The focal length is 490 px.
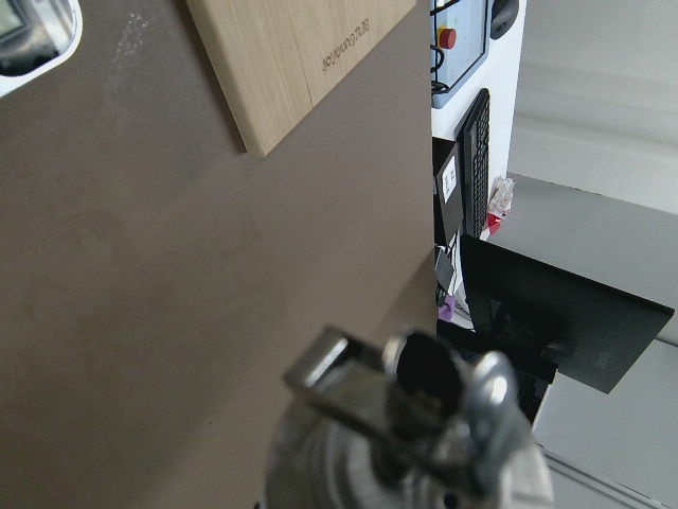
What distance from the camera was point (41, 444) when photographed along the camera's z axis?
11.57 inches

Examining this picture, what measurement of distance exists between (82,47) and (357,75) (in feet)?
0.862

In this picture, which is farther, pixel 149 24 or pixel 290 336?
pixel 290 336

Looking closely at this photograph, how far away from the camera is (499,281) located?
33.81 inches

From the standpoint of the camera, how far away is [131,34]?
0.847 ft

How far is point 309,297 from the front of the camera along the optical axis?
513 millimetres

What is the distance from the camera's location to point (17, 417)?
0.900ft

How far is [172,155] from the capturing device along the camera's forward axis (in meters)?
0.306

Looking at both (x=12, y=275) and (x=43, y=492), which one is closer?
(x=12, y=275)

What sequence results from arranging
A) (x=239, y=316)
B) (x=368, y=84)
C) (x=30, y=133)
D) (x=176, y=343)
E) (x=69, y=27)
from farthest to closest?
(x=368, y=84), (x=239, y=316), (x=176, y=343), (x=30, y=133), (x=69, y=27)

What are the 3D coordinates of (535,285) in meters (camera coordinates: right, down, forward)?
(0.317, 0.053, 0.796)

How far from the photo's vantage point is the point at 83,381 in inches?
11.99

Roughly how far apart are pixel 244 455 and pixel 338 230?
0.252m

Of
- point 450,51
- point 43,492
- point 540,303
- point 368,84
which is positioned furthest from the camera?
point 540,303

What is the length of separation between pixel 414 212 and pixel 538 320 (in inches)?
15.13

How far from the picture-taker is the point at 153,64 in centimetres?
27.4

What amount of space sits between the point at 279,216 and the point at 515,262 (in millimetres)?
487

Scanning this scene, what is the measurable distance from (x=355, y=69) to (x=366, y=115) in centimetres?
5.3

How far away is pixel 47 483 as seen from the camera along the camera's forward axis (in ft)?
1.006

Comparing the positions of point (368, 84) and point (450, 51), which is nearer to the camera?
point (368, 84)

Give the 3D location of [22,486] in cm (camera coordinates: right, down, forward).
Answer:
(-19.0, 14.0, 29.2)

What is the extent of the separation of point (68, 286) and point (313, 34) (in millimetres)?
235

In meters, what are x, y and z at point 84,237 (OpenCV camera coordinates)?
(-0.143, -0.009, 0.273)
